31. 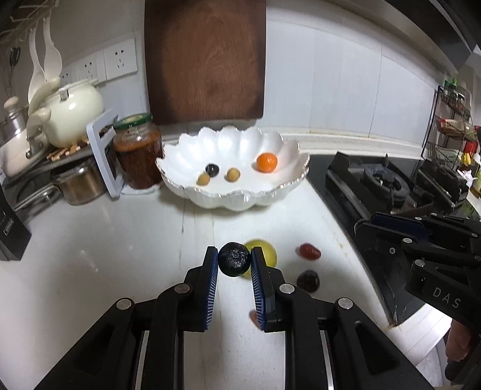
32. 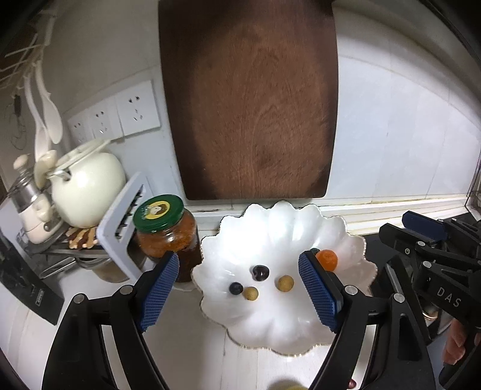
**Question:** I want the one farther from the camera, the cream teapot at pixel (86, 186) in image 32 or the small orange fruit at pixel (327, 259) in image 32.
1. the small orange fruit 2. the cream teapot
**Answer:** 1

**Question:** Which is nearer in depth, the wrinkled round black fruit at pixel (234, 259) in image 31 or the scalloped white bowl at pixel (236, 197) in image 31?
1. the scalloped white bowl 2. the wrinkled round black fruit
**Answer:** 2

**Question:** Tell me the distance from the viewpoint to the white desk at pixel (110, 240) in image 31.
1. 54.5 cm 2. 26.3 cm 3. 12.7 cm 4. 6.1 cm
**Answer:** 2

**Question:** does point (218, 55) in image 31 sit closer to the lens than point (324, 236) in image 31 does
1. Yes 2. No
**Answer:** 2

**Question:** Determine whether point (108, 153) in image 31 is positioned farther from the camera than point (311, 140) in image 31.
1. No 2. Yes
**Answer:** 1

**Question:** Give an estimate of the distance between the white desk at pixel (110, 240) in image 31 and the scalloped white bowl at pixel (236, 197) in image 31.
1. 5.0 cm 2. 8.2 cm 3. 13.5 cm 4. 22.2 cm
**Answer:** 4

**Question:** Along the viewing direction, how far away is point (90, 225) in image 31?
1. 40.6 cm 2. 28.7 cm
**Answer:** 2

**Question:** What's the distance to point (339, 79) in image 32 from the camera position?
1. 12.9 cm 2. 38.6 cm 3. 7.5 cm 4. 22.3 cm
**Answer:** 4

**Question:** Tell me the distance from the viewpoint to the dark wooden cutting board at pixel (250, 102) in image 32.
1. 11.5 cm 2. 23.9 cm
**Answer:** 2

